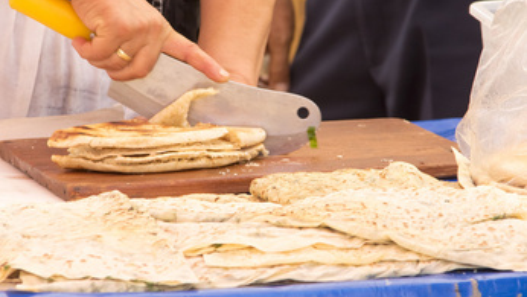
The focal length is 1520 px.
> Could you tell me the width of the knife?
[1] 0.06 m [2] 0.09 m [3] 0.04 m
1
> In actual size, not how it looks in the picture, is the knife or the wooden cutting board located at x=239, y=178 bigger?
[1] the wooden cutting board [2] the knife
1
> Let me check the distance from the wooden cutting board located at x=239, y=178 to the stack of flatbread located at x=157, y=143.
[1] 0.15 m [2] 0.08 m
2
> How far off is the knife from whoever took this picture?
[1] 1.52 m [2] 0.83 m [3] 2.77 m
1
